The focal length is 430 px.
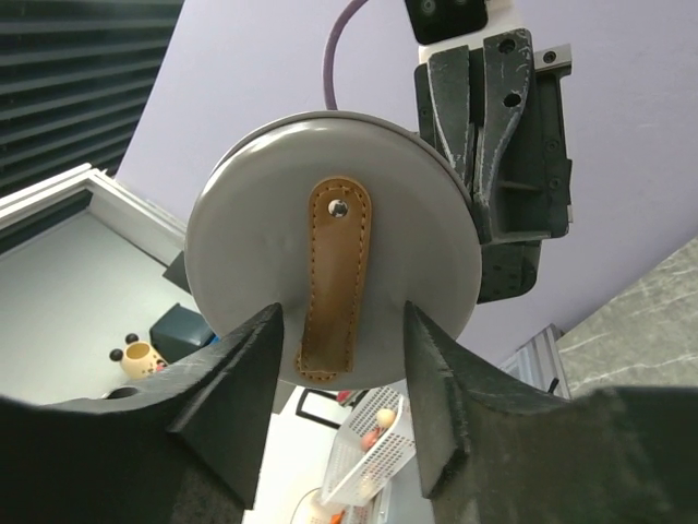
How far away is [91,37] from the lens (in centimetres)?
269.4

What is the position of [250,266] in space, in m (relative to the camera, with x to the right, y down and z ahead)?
(-0.034, 0.002, 0.138)

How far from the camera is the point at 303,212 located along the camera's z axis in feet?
0.422

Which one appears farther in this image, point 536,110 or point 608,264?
point 608,264

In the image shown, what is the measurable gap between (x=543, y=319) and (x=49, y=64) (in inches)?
124.71

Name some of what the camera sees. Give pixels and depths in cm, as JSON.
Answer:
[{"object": "tan strap", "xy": [336, 273], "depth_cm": 13.3}]

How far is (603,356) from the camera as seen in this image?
67.0 centimetres

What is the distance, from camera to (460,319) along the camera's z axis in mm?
148

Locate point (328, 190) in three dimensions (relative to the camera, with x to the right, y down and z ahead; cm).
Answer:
(-0.8, -2.0, 12.2)

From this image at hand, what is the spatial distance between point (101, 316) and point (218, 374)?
3.253m

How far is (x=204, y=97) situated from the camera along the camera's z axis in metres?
0.754

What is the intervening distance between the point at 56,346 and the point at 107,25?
2.033 m

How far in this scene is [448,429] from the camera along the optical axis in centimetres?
7.2

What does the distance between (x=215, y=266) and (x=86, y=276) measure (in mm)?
3409

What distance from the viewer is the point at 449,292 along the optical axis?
0.142m

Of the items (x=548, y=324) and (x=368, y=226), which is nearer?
(x=368, y=226)

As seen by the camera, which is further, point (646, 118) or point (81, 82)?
point (81, 82)

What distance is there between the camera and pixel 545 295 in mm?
797
